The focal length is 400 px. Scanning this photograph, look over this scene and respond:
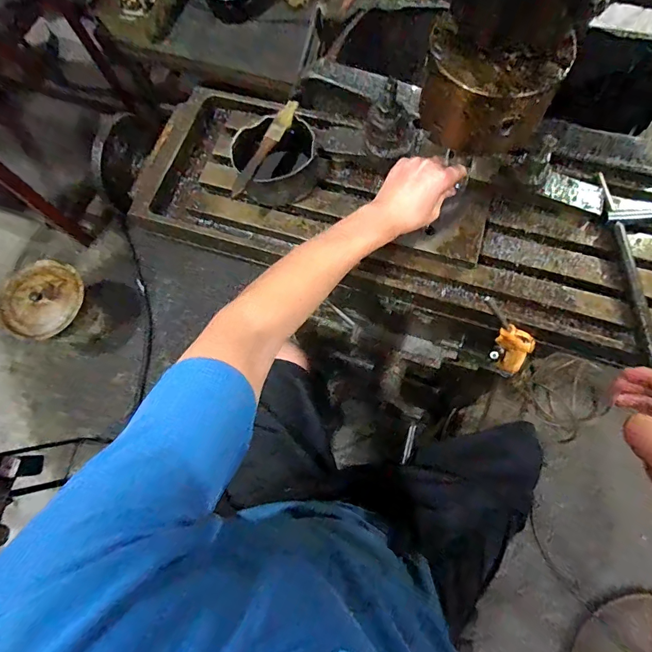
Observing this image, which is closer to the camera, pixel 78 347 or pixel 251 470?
pixel 251 470

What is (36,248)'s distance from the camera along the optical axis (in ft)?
5.356

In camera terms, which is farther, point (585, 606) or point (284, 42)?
point (284, 42)

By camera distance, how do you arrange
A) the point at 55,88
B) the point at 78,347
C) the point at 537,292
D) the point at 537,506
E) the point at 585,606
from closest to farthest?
1. the point at 537,292
2. the point at 585,606
3. the point at 537,506
4. the point at 78,347
5. the point at 55,88

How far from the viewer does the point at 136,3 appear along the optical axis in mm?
1285

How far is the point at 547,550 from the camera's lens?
3.927 ft

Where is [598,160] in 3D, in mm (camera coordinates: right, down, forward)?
(364, -221, 531)

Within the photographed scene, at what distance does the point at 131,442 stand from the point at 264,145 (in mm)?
400

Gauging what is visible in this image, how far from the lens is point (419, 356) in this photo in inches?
25.83

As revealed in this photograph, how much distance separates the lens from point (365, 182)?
0.558m

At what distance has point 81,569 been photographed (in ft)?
0.605

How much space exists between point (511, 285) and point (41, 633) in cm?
50.8

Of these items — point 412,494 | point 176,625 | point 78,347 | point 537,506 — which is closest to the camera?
point 176,625

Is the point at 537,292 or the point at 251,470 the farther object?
the point at 251,470

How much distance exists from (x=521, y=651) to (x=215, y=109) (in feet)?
5.193

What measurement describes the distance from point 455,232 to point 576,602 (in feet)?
3.924

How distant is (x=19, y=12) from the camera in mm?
1181

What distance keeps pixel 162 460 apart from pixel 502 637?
1447 millimetres

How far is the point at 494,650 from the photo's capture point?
3.983 feet

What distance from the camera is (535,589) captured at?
1.193m

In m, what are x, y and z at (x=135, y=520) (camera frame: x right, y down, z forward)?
(-0.101, 0.103, 0.214)

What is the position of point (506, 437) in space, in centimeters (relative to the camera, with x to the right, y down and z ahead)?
(29.3, 18.0, 64.5)

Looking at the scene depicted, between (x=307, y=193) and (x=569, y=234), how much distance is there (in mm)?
348
